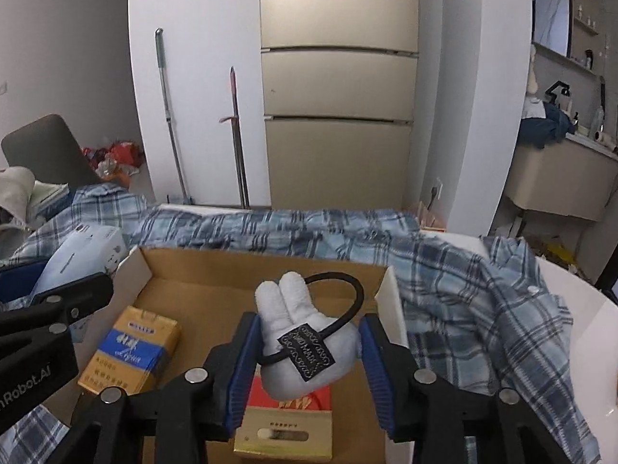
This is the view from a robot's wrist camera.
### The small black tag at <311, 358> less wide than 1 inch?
Yes

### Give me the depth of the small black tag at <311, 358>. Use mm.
Roughly 105 millimeters from the viewpoint.

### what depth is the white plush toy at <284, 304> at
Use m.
Roughly 0.126 meters.

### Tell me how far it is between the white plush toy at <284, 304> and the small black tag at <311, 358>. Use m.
0.029 meters

